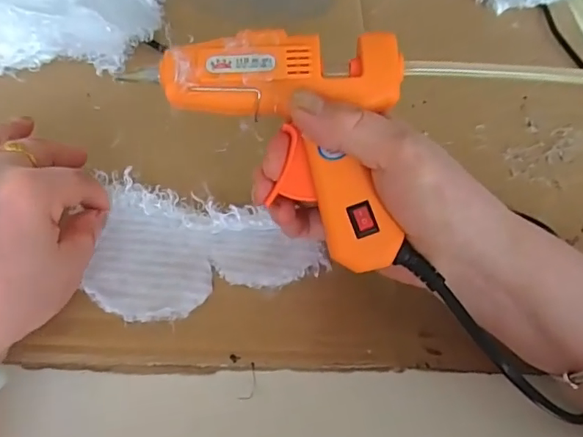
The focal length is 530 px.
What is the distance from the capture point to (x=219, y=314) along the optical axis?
0.929 feet

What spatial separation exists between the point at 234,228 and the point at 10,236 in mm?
119

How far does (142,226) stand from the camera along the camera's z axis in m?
0.309

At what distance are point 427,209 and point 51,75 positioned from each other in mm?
297

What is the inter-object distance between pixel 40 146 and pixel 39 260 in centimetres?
7.4

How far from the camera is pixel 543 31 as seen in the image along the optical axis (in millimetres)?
452

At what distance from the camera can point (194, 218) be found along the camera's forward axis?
30.2 cm

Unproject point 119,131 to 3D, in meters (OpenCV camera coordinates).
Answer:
(-0.117, -0.059, 0.358)

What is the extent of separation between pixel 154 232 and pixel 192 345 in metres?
0.074

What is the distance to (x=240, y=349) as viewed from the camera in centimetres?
27.6

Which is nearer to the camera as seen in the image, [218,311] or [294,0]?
[218,311]

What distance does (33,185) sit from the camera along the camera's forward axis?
0.234 m

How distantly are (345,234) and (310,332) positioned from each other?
7.1cm

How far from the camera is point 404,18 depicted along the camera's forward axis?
1.495 feet

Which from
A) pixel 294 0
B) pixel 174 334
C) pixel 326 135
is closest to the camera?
pixel 326 135

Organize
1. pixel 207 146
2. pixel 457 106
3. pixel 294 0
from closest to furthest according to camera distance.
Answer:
1. pixel 207 146
2. pixel 457 106
3. pixel 294 0

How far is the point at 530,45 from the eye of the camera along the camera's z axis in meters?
0.440

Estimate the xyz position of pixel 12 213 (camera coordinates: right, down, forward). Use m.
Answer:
(-0.119, -0.002, 0.225)

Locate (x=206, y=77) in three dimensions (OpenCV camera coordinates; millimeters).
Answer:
(-39, -65, 243)

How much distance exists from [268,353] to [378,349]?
0.193ft

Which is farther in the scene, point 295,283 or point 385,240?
point 295,283

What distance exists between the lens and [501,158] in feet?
1.188

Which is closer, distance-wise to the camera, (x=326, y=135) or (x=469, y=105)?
(x=326, y=135)
